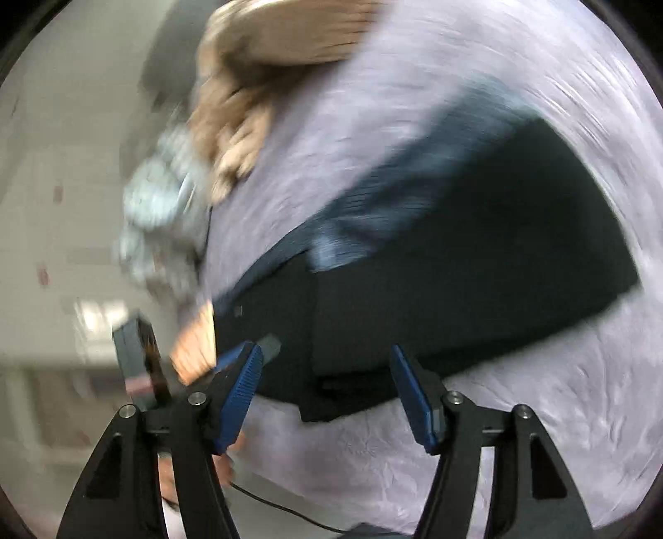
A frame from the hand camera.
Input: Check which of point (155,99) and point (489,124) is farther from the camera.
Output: point (155,99)
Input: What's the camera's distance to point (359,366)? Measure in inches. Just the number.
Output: 8.4
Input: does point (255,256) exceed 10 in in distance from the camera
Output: yes
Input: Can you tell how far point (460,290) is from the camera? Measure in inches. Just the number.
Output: 6.7
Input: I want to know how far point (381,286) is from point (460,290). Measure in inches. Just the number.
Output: 2.8
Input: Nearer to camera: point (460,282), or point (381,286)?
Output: point (460,282)
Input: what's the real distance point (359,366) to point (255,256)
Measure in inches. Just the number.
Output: 10.7
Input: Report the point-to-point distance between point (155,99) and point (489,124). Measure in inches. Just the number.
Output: 85.3
